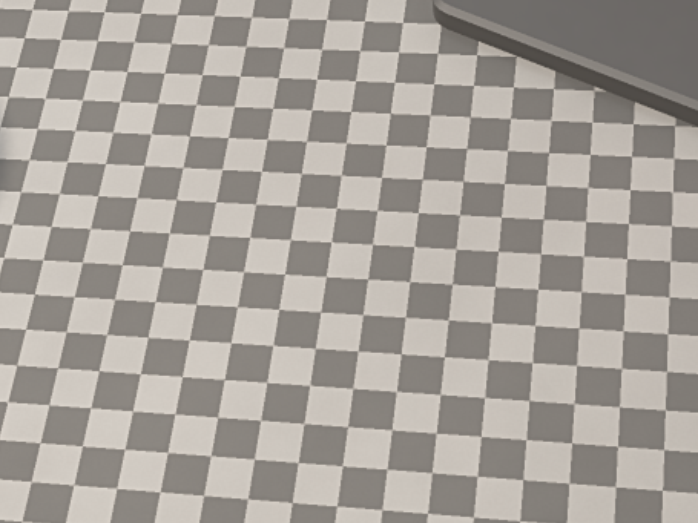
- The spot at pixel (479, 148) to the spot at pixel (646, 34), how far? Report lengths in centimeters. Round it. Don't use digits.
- Seven centimetres.
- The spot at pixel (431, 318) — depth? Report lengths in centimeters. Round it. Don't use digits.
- Sixty centimetres.
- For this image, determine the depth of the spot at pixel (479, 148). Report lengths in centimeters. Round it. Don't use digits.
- Sixty-four centimetres.
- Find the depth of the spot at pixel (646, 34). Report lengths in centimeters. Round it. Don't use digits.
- Sixty-four centimetres.
